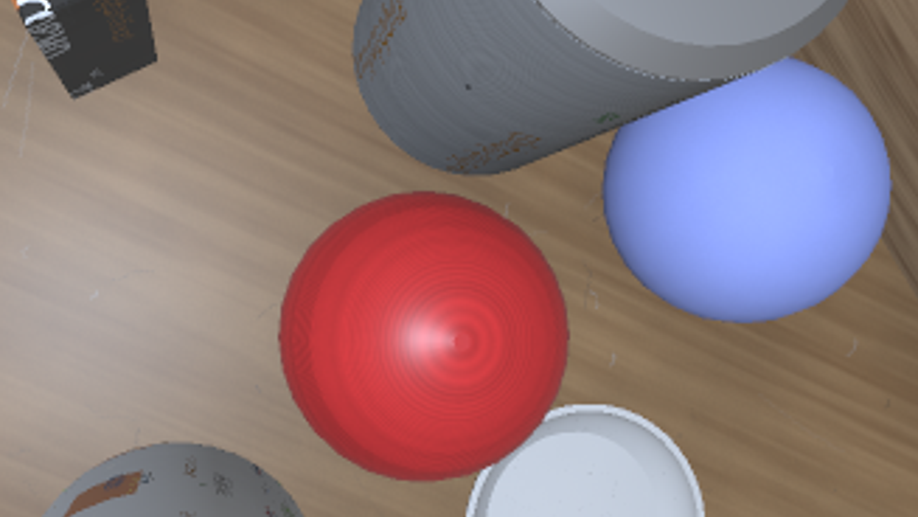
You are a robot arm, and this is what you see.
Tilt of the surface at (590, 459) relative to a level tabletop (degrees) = 0
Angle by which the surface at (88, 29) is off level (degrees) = 90
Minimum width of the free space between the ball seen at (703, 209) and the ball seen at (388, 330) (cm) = 2.2
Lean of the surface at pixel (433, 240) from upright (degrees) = 51
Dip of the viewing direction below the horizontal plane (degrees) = 74
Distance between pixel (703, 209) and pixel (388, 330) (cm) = 7.7
